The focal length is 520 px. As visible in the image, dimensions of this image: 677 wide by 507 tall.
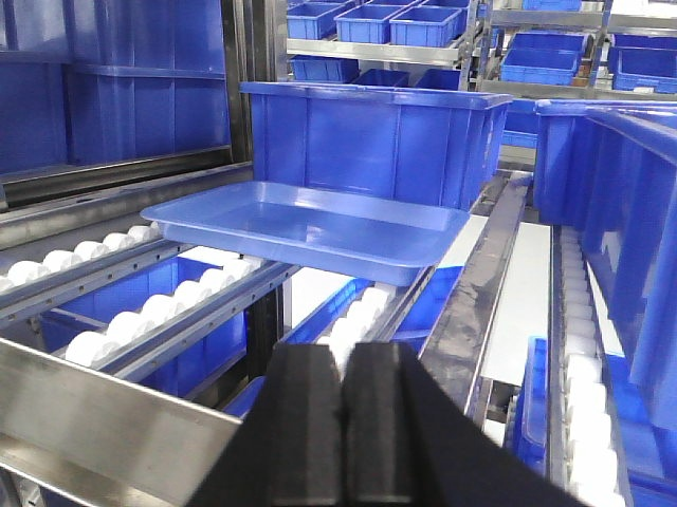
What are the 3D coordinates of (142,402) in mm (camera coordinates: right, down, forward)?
(-104, 89, 279)

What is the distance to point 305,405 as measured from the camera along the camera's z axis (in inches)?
3.46

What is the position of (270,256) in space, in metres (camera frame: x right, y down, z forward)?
(-0.068, 0.021, 0.527)

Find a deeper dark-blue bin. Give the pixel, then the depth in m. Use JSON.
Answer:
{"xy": [370, 138], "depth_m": 0.711}

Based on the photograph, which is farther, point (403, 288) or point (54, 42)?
point (54, 42)

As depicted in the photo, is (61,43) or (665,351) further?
(61,43)

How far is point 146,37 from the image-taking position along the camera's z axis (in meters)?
0.878

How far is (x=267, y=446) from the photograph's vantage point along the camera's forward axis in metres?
0.077

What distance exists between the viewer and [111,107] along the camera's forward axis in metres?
0.843

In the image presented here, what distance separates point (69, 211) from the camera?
61.8cm

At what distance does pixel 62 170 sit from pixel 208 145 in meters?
0.302

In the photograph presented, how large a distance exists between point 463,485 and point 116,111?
895 mm

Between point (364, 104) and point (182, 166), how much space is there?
1.240 feet

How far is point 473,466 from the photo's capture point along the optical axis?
7.0cm

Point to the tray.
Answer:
(308,226)

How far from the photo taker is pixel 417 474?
2.99 inches

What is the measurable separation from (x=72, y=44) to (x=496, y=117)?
2.213ft

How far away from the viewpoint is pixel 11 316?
44.7 centimetres

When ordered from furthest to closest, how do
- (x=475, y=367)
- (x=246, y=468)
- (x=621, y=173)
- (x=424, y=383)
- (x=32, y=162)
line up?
(x=32, y=162) > (x=621, y=173) > (x=475, y=367) > (x=424, y=383) > (x=246, y=468)
